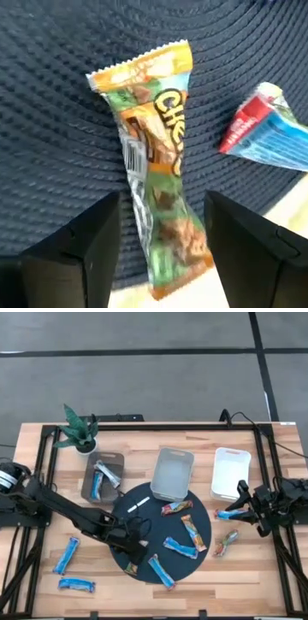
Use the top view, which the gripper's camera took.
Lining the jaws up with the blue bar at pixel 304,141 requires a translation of 7.7 cm to the right and 1.3 cm up.
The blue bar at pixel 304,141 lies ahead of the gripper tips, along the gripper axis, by 4.3 cm.
